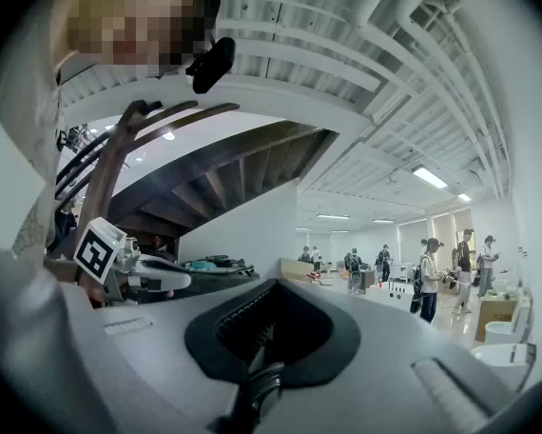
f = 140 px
The scene depth at the surface at (243, 264) is 5 feet.
The camera sees the surface at (287, 162) at a depth of 6 feet.
In the comparison between the surface at (359, 245) and the surface at (351, 169), the closer to the camera is the surface at (351, 169).
Of the two, the surface at (217, 83) and the surface at (290, 176), the farther is the surface at (290, 176).
The distance from the surface at (290, 176) to the surface at (359, 245) is 14 feet.
Along the camera's viewing axis, the surface at (299, 160) is 6 feet out.
